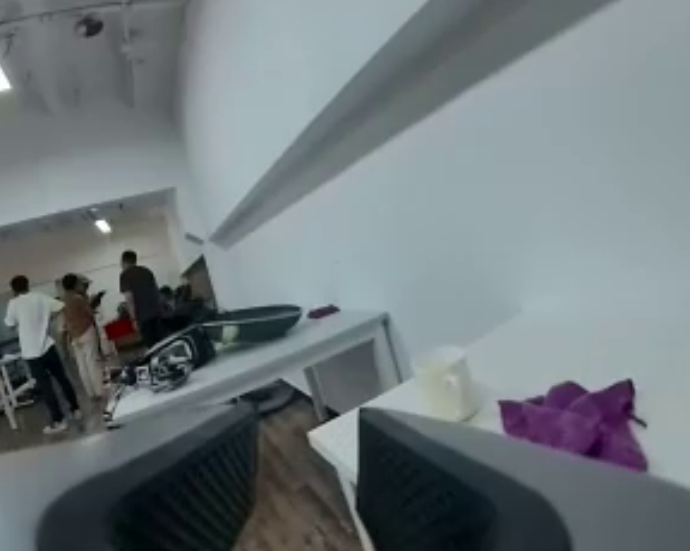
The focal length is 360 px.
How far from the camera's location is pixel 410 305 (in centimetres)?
122.4

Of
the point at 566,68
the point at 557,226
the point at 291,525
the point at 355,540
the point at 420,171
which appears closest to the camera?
the point at 566,68

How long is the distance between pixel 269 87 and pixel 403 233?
804mm

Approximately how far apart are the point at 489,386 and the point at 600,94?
553mm

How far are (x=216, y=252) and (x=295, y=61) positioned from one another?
2.631 m

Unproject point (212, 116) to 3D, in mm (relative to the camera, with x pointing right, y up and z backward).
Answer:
(-854, 1026, -2096)

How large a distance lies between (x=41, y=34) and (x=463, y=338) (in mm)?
3341

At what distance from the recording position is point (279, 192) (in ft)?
6.284

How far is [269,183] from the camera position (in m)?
1.763

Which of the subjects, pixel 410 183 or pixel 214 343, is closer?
pixel 410 183

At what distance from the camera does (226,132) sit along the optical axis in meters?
1.931

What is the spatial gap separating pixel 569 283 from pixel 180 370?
1.120m

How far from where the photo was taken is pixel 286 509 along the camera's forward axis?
1.447 metres

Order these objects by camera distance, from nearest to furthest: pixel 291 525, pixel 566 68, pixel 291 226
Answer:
pixel 566 68, pixel 291 525, pixel 291 226

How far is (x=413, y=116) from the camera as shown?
0.965 metres

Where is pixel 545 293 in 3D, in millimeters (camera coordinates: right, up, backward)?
(457, -47, -788)

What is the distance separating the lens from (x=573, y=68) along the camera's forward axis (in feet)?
1.868

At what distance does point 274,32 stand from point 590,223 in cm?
121.4

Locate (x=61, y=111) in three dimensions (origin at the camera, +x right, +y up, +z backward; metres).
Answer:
(-2.821, 1.592, -2.743)

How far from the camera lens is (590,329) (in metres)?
0.631

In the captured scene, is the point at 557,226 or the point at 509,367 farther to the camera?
the point at 557,226

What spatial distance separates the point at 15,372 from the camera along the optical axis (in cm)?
420.2

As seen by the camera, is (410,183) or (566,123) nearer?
(566,123)
